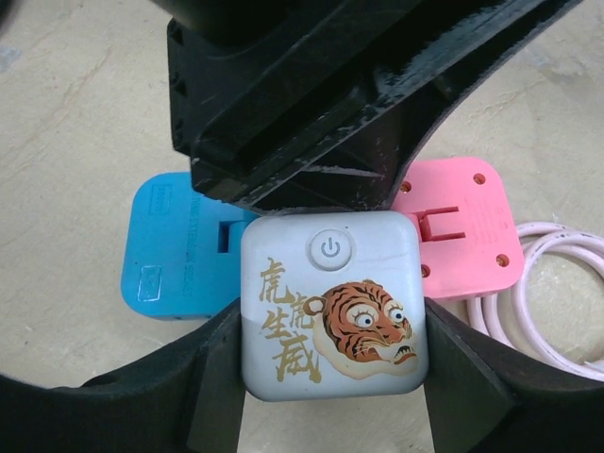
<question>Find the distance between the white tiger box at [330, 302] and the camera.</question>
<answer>roughly 4.7 inches</answer>
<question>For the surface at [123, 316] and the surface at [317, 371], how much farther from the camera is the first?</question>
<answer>roughly 4.1 inches</answer>
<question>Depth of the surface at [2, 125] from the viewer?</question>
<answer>roughly 10.0 inches</answer>
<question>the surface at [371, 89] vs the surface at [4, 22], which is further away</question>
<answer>the surface at [4, 22]</answer>
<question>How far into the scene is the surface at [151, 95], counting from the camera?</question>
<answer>roughly 10.0 inches</answer>
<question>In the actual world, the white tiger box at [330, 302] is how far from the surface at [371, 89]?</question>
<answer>roughly 2.4 inches</answer>
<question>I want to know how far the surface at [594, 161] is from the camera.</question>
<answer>roughly 9.0 inches</answer>
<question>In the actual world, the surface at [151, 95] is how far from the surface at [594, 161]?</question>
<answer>roughly 10.5 inches</answer>
